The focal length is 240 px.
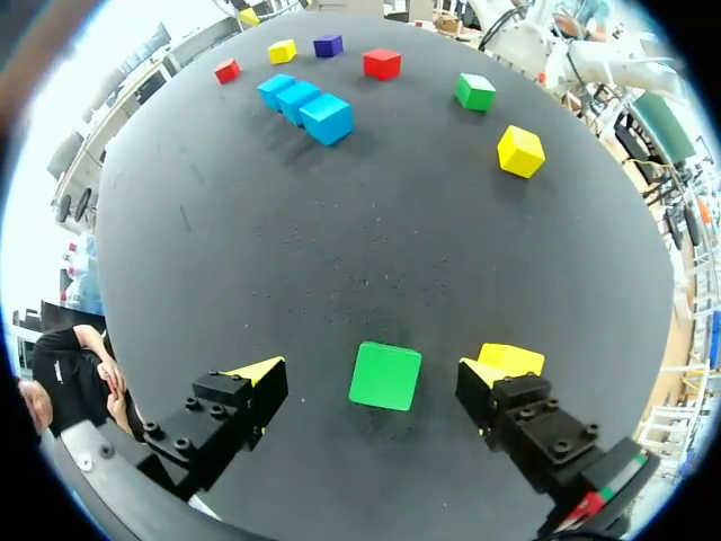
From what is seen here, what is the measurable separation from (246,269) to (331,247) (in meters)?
0.065

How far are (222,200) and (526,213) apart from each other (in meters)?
0.253

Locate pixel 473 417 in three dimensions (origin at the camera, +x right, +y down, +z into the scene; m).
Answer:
(0.044, 0.062, 0.082)

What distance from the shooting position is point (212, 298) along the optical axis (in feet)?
0.485

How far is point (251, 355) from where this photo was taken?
13.8 cm

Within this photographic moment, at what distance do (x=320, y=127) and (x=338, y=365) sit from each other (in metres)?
0.170

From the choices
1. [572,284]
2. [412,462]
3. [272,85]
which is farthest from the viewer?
[272,85]

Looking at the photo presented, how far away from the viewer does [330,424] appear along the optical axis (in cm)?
12.7

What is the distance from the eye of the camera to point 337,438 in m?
0.125

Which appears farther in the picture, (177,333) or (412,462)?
(177,333)

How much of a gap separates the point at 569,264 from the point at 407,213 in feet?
0.472

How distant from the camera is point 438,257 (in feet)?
0.492

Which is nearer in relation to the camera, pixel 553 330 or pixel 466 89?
pixel 553 330

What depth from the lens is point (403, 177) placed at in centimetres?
16.5

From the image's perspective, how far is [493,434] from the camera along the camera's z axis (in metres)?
0.063

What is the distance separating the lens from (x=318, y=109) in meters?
0.150

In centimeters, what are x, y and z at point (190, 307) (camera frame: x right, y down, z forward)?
(-14.3, 2.5, 14.7)

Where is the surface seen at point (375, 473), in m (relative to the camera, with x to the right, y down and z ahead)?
(0.003, 0.133, 0.117)

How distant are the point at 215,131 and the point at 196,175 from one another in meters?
0.067

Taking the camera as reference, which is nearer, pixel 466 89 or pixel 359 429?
pixel 359 429

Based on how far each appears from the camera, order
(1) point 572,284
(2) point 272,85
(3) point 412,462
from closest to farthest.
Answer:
(3) point 412,462 < (1) point 572,284 < (2) point 272,85

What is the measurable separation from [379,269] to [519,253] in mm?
105

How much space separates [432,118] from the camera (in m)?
0.181
